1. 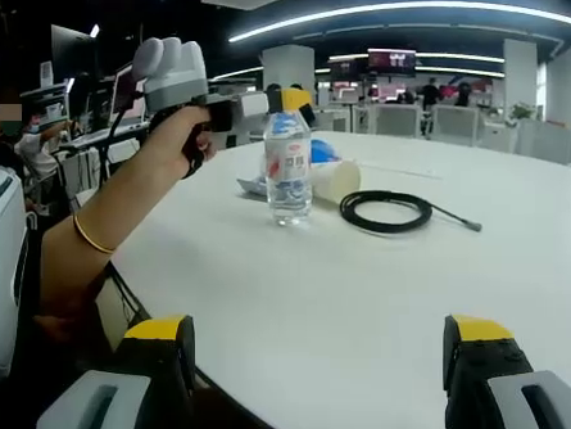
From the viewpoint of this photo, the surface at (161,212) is 0.44 metres away.
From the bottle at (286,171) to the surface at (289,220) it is 0.07 metres.
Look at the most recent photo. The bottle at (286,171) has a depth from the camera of 0.33 metres.
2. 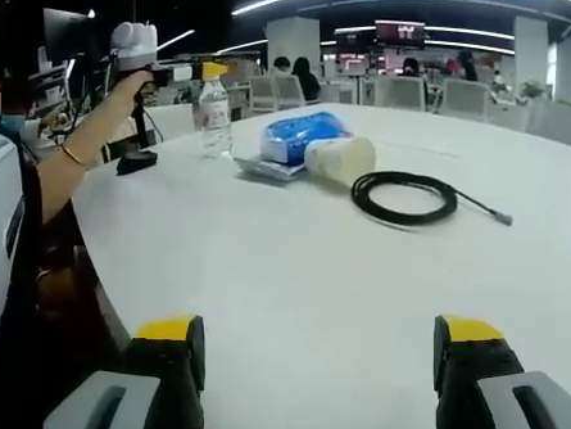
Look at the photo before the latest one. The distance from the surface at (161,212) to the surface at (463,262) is 0.46 metres.
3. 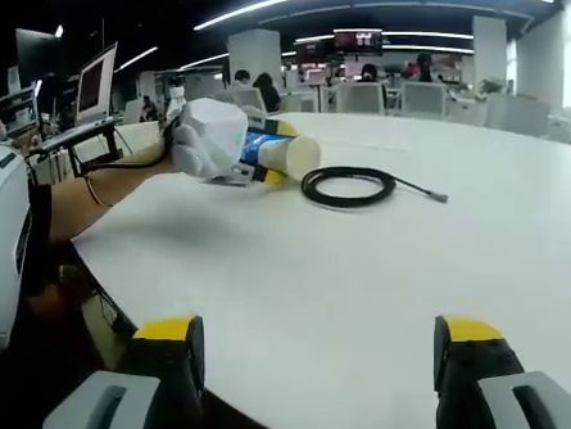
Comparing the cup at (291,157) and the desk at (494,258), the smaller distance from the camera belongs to the desk.
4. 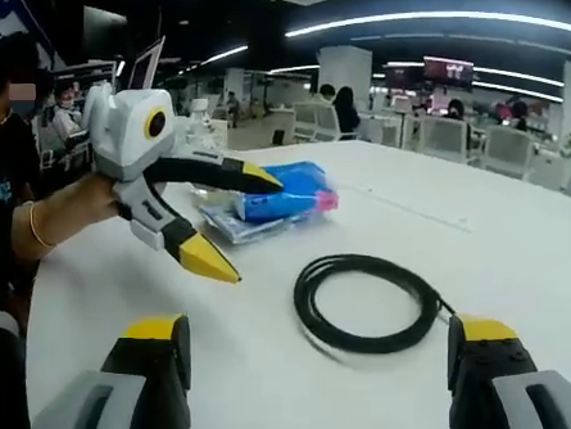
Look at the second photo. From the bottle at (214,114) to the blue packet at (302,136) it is 0.20 metres.
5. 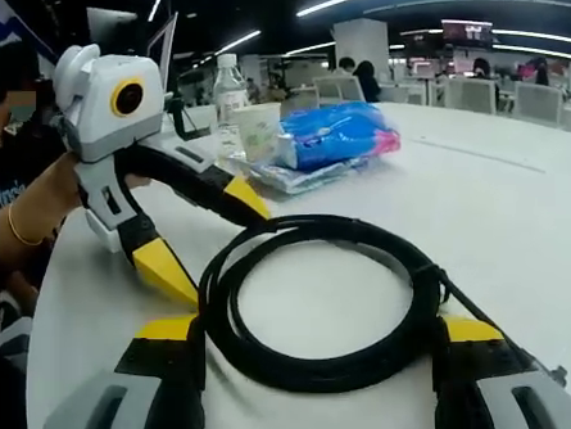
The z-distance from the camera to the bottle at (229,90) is 0.40 metres.
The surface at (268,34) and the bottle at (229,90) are 5.36 metres apart.
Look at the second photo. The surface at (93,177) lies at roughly 0.52 metres from the camera.
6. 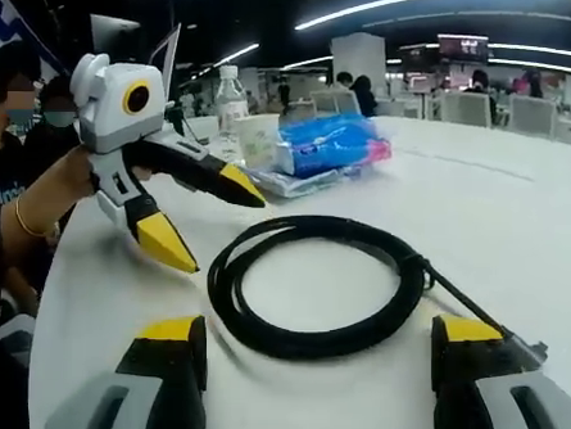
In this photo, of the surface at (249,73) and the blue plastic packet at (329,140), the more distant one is the surface at (249,73).
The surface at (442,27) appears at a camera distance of 3.73 metres.
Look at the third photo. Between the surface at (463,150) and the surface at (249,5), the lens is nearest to the surface at (463,150).
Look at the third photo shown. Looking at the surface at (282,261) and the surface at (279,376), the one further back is the surface at (282,261).
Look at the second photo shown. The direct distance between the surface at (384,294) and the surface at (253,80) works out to 3.83 metres.
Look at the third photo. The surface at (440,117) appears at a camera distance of 2.23 metres.
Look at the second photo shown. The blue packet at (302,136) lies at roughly 0.42 metres from the camera.
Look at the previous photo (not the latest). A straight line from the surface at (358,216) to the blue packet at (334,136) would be 0.11 metres long.
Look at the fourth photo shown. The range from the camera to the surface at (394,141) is 3.76 metres.
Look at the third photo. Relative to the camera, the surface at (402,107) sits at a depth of 2.38 metres.
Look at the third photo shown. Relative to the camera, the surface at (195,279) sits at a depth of 0.24 metres.
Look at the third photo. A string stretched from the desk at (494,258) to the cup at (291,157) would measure 0.30 metres.
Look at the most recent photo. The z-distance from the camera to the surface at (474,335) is 0.08 metres.
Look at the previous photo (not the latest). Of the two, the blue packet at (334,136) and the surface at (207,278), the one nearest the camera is the surface at (207,278).
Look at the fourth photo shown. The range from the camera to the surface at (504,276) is 0.25 metres.
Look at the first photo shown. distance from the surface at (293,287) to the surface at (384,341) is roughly 0.10 metres
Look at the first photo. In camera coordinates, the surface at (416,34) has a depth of 4.26 metres.
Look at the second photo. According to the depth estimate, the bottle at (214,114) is 0.50 metres from the camera.
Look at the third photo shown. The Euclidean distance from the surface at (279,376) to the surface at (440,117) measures 2.78 metres.
